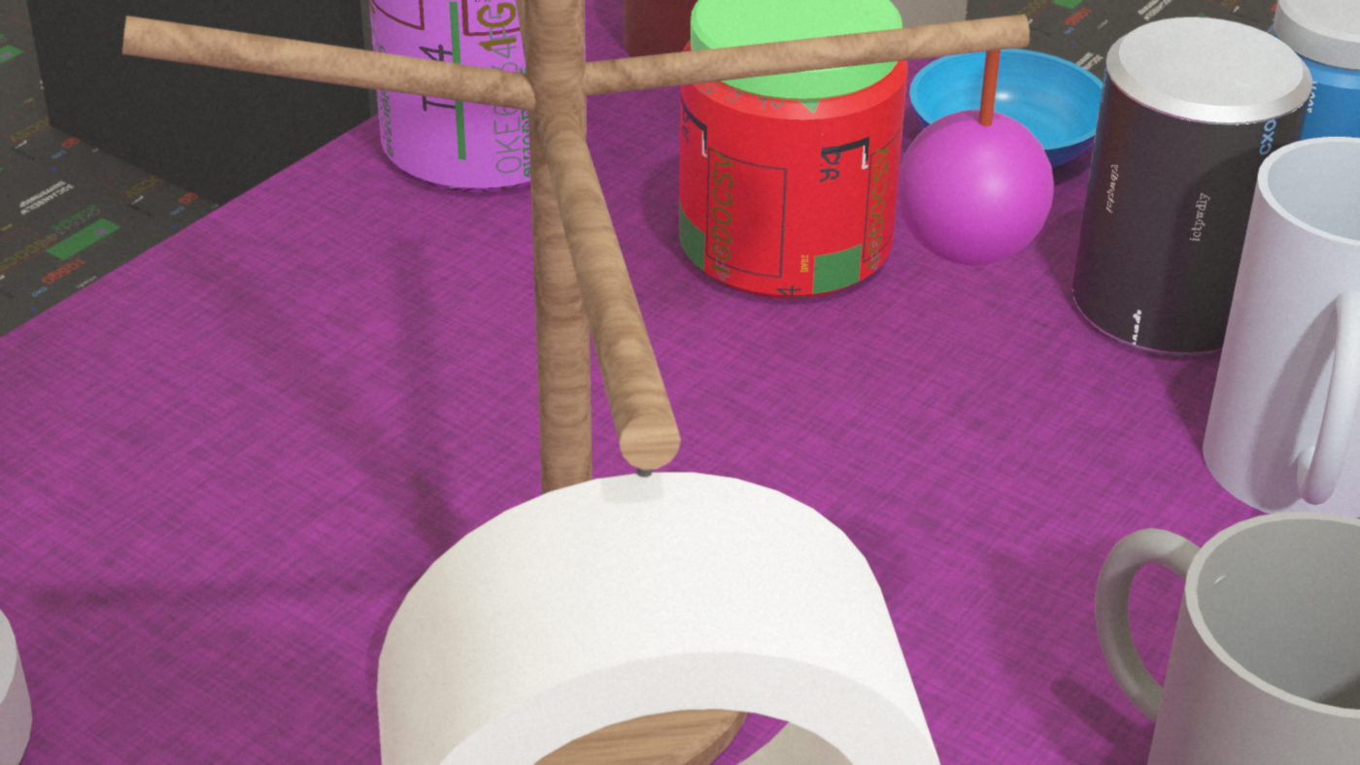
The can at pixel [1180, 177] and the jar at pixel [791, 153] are 14cm apart.
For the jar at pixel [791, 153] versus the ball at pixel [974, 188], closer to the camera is the ball.
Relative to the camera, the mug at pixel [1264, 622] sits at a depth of 63cm.
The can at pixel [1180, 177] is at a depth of 78cm.
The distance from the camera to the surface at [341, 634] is 71cm.
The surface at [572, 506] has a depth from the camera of 40cm.
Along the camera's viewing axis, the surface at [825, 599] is 39cm out.
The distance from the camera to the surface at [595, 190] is 50cm.
